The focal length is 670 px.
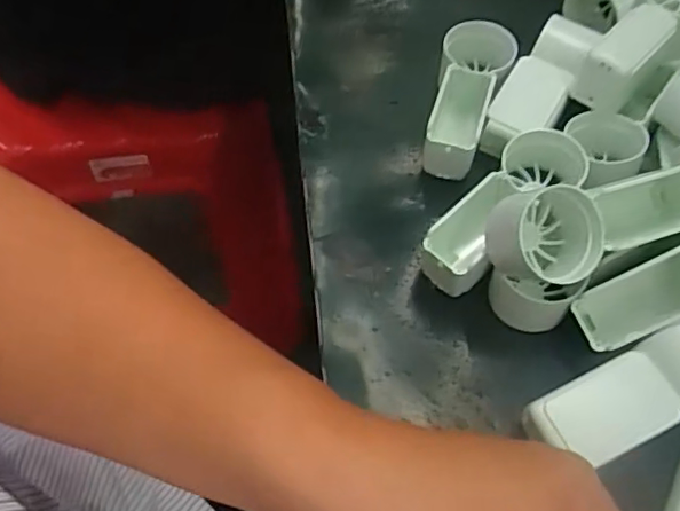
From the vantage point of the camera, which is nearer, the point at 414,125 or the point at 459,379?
the point at 459,379

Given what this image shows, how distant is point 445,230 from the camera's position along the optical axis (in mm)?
317

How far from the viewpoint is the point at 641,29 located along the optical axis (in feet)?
1.148

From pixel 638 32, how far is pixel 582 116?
51 mm

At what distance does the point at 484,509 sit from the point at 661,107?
0.774 feet

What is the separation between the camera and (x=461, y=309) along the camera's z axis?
13.47 inches

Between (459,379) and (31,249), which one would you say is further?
(459,379)

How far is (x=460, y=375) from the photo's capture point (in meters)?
0.306

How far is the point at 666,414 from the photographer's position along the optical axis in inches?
10.55

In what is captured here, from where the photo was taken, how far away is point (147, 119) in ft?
2.379

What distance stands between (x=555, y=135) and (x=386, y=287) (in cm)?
11.1

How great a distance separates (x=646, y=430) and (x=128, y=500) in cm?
29.1

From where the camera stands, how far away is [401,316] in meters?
0.320

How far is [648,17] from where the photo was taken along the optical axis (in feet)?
1.154

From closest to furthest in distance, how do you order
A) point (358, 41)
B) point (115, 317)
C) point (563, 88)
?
1. point (115, 317)
2. point (563, 88)
3. point (358, 41)

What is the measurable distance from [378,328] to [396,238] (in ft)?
0.172

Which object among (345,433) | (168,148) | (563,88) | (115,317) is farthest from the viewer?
(168,148)

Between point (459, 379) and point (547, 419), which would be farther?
point (459, 379)

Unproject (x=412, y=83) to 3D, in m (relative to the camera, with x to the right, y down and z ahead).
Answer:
(0.043, -0.102, 0.401)

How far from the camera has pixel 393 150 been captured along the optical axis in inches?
15.00

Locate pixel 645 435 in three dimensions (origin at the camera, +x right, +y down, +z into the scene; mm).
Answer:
(119, 71, 264)

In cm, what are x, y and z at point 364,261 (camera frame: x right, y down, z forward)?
(1.2, 0.3, 33.6)

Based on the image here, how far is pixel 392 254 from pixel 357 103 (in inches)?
4.41
